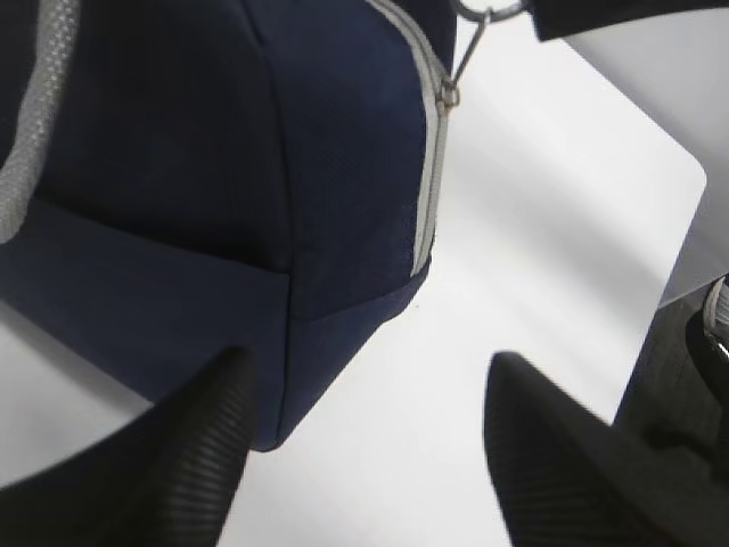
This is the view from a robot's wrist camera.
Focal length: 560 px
- distance from camera to the spot at pixel (221, 392) (metres): 0.09
- the spot at pixel (710, 382) distance to camera (metres): 1.04
- the spot at pixel (612, 231) distance from viewpoint (metres): 0.52
- real distance the spot at pixel (612, 231) to the spot at pixel (22, 331) (metres): 0.47
- the spot at pixel (22, 331) camera distance (metres): 0.30
- nearer to lens (the spot at pixel (353, 390) / the spot at pixel (194, 446)): spot at pixel (194, 446)
- the spot at pixel (521, 171) distance from lens (metres): 0.51
